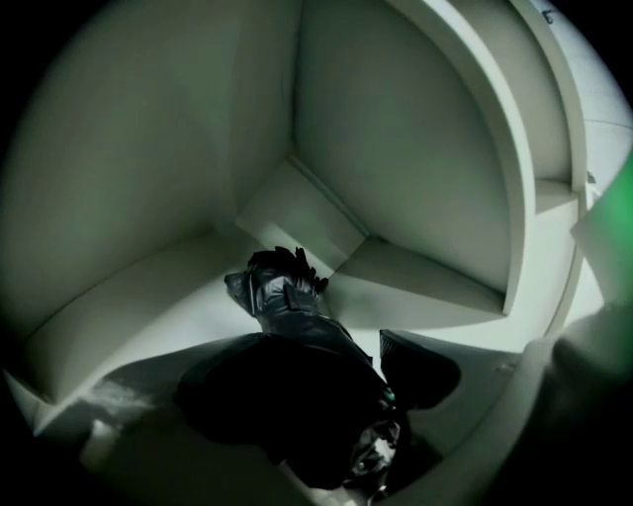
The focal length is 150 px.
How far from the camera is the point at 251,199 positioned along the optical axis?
0.304m

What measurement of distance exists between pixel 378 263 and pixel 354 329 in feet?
0.467

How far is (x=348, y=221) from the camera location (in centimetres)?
37.1

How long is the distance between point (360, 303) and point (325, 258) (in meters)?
0.159

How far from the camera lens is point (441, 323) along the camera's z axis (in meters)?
0.141

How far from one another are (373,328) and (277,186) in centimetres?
33.9

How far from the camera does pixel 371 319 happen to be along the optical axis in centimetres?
22.8

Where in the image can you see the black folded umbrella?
(281,295)

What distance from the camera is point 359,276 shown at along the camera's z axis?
1.055 feet

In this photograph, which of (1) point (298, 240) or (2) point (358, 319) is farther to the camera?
(1) point (298, 240)

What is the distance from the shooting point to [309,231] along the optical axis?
36.1cm

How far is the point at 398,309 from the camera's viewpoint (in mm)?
203

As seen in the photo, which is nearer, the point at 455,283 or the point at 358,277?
the point at 455,283

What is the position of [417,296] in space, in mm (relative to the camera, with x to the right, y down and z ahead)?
(144, 62, 190)

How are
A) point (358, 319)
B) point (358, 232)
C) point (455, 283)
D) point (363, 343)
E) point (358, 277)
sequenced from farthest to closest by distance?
1. point (358, 232)
2. point (358, 277)
3. point (358, 319)
4. point (363, 343)
5. point (455, 283)

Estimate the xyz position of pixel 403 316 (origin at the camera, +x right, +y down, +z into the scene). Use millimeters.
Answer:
(121, 90, 190)

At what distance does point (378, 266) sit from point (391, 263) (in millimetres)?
30

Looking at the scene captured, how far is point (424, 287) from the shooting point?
190mm
